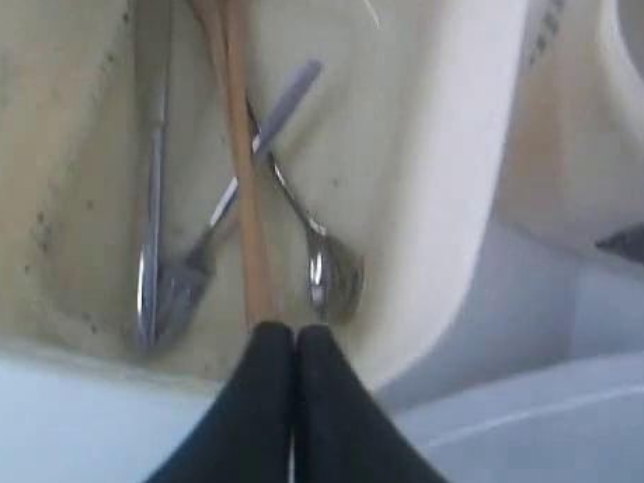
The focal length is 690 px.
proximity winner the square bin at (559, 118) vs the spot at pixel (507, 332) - the square bin at (559, 118)
